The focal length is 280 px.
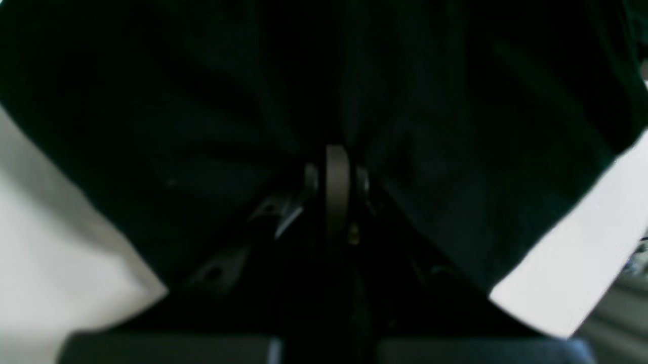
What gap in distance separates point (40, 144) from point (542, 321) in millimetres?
235

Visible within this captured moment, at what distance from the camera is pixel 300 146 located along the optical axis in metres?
0.116

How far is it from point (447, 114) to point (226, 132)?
10.2cm

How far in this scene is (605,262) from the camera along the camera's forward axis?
14.7 centimetres

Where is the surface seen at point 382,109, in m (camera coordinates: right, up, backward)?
(0.024, 0.034, -0.123)

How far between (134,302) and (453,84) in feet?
0.552

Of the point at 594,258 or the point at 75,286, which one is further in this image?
the point at 594,258

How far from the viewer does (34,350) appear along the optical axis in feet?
0.332

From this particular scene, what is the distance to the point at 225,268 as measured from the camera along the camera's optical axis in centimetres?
6.3

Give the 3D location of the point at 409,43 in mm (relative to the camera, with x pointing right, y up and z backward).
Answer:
(36, 63, -121)

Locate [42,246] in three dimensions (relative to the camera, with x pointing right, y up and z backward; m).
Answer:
(-0.107, -0.023, -0.101)

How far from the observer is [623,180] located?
0.492 ft

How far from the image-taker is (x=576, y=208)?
0.148m

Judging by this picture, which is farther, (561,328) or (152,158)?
(561,328)

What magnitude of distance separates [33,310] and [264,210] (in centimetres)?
10.2

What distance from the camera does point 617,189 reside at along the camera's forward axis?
5.89 inches

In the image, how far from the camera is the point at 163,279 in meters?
0.106

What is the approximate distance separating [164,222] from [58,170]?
1.59 inches

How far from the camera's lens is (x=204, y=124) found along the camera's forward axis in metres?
0.107

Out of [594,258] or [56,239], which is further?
[594,258]

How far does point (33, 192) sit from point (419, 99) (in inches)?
6.28
